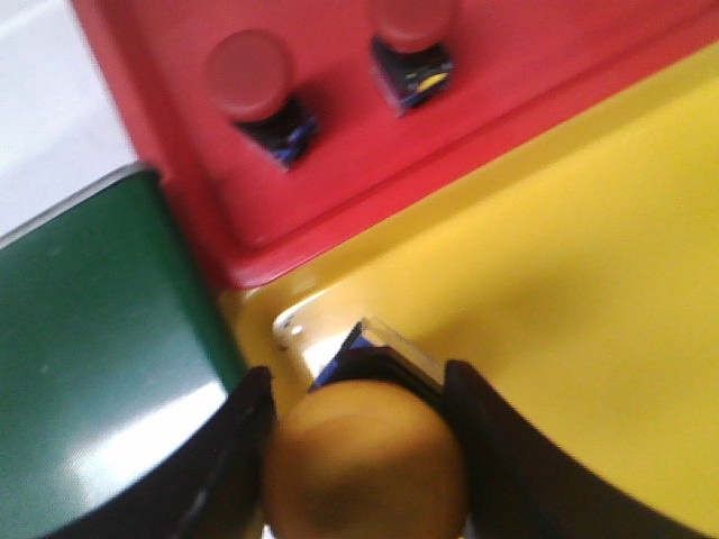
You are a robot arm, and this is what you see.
Operator: I'm about to grab the red button at column 248, row 66. How wide is it?
Robot: 36 millimetres.
Operator: Depth of the red tray at column 537, row 61 from the viewer?
Robot: 307 millimetres.
